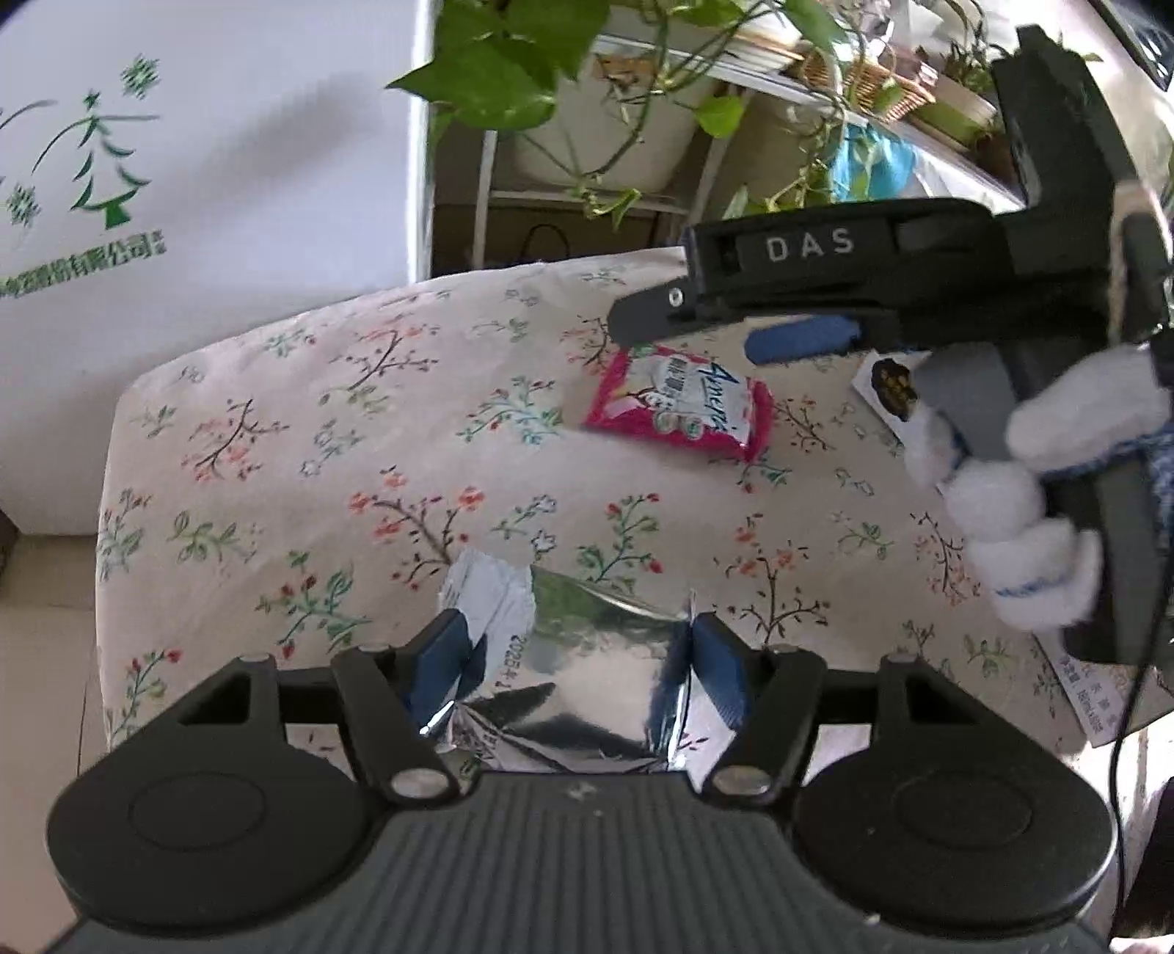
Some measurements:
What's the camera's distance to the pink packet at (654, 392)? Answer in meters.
0.253
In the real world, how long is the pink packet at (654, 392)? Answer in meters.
0.090
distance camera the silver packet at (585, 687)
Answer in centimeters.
11.5
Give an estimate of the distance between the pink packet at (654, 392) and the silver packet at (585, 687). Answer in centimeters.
16.7
